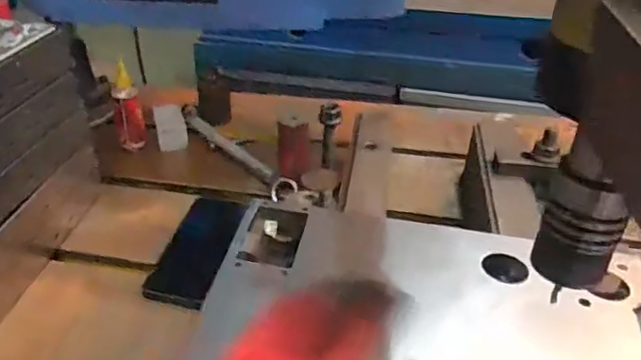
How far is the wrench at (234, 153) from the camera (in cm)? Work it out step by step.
Opposite edges: (181, 108), (297, 193)
Physical size parallel to the image plane: about 20.1 cm
Size in the image = sqrt((297 - 181)^2 + (193 - 108)^2) = 144 px
Focal length: about 560 px
Depth = focal length * physical size / size in the image = 560 * 20.1 / 144 = 78.2 cm
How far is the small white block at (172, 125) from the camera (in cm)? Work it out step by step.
Opposite edges: (165, 104), (175, 151)
Physical size parallel to the image plane: about 7.3 cm
Size in the image = sqrt((175 - 165)^2 + (151 - 104)^2) = 48 px
Depth = focal length * physical size / size in the image = 560 * 7.3 / 48 = 85.2 cm
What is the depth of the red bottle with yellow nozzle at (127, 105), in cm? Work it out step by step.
Opposite edges: (118, 61), (137, 150)
Physical size parallel to the image plane: about 13.1 cm
Size in the image = sqrt((137 - 118)^2 + (150 - 61)^2) = 91 px
Depth = focal length * physical size / size in the image = 560 * 13.1 / 91 = 80.6 cm
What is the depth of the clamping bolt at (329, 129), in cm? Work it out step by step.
Opposite edges: (330, 102), (330, 168)
Physical size parallel to the image plane: about 7.6 cm
Size in the image = 168 - 102 = 66 px
Depth = focal length * physical size / size in the image = 560 * 7.6 / 66 = 64.5 cm
